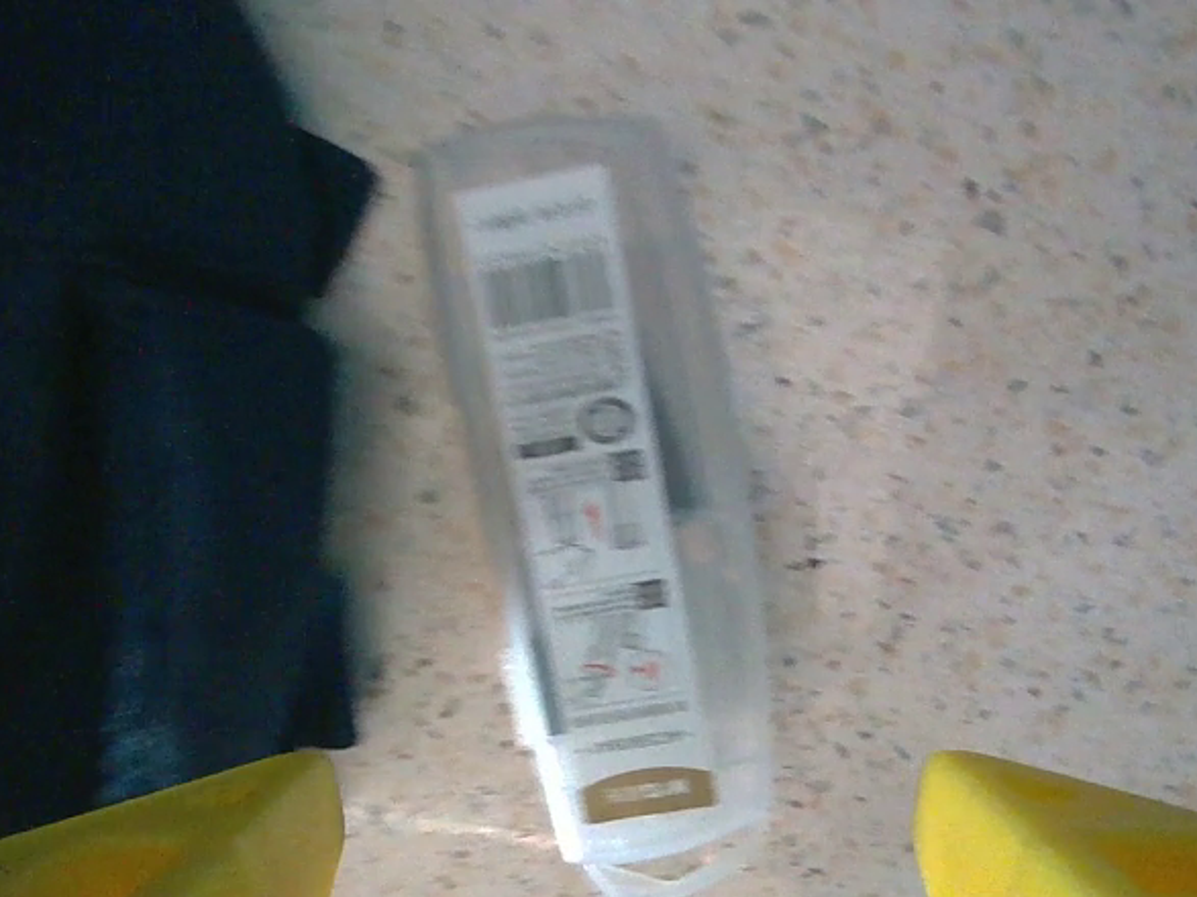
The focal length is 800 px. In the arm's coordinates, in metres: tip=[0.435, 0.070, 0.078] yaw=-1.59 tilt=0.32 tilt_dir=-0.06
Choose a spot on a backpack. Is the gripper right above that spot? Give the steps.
Backpack: pixel (145, 408)
Spot straight below the gripper: (622, 661)
Error right in the image ~ -0.070 m
Error up in the image ~ 0.046 m
Image right, in the arm's axes = (cos(yaw), sin(yaw)) = (cos(-1.59), sin(-1.59)) = (-0.019, -1.000)
Image up, in the arm's axes = (-sin(yaw), cos(yaw)) = (1.000, -0.019)
Move = error right * image right + error up * image up = -0.070 * (-0.019, -1.000) + 0.046 * (1.000, -0.019) = (0.047, 0.069) m
Goal = tip + move = (0.435, 0.070) + (0.047, 0.069) = (0.482, 0.139) m
Length of the move = sqrt(0.047**2 + 0.069**2) = 0.083 m
Lined up (within 0.02 m)? 0.083 >= 0.02, so no
